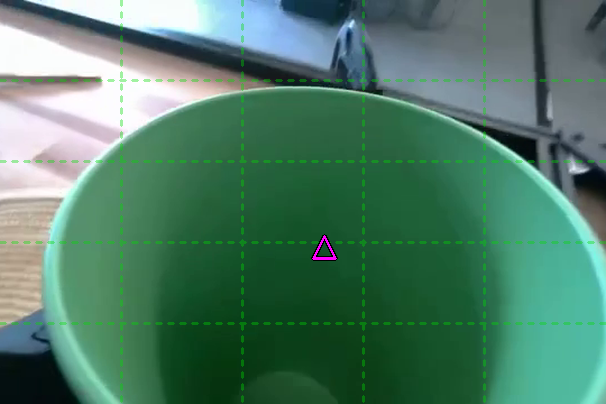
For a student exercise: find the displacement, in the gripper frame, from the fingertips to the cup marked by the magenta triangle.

The gripper-frame move from the fingertips to the cup marked by the magenta triangle is 8mm right, 5mm up and 3mm forward.

